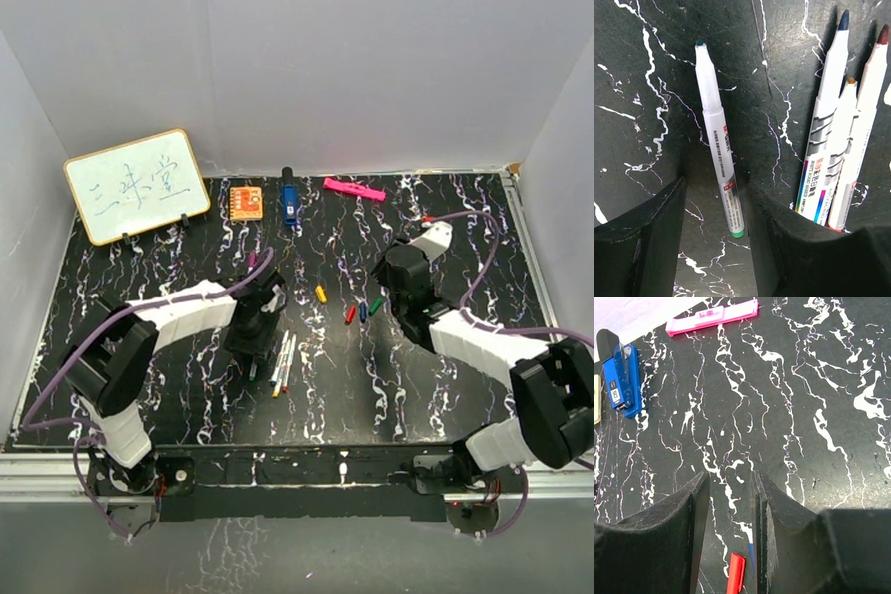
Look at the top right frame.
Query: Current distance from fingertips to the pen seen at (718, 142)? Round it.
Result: approximately 4 centimeters
